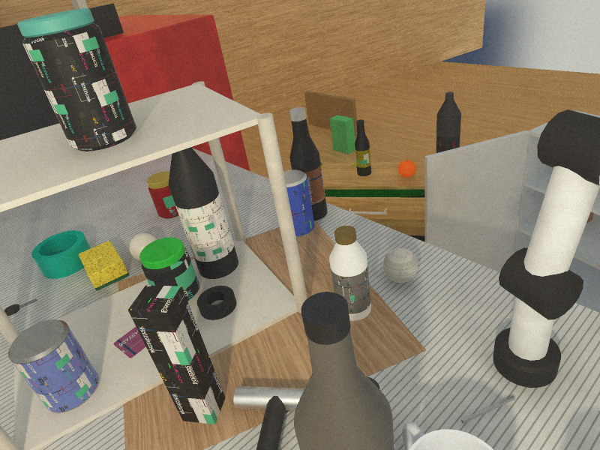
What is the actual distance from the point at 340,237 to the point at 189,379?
0.865ft

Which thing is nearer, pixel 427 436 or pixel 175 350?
pixel 427 436

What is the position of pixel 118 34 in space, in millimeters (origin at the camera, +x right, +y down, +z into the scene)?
(-574, -600, 1389)

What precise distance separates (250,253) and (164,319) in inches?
15.62

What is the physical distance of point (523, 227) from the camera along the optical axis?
1.469 m

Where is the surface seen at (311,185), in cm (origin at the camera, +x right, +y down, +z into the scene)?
(2.3, -7.9, 88.3)

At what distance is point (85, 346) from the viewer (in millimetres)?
704

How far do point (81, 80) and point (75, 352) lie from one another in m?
0.350

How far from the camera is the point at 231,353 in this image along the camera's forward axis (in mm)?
656

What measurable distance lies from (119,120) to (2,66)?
98.8 cm

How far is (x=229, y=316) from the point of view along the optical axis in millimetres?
712

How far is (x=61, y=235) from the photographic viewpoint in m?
0.943

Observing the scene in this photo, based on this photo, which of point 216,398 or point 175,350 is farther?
point 216,398

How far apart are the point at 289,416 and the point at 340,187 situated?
1.323 metres

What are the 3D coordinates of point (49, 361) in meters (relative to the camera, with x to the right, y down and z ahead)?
(-0.315, 0.172, 0.555)

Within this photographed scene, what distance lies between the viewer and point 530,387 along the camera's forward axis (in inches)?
20.99

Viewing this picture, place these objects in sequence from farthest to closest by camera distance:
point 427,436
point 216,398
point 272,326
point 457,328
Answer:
1. point 272,326
2. point 457,328
3. point 216,398
4. point 427,436

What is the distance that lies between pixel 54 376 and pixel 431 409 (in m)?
0.478

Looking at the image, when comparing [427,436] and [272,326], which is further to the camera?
[272,326]

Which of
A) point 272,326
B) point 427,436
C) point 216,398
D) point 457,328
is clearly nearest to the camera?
point 427,436

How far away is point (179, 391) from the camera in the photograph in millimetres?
532

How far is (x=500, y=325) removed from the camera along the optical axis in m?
0.623

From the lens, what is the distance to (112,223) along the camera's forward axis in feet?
3.465
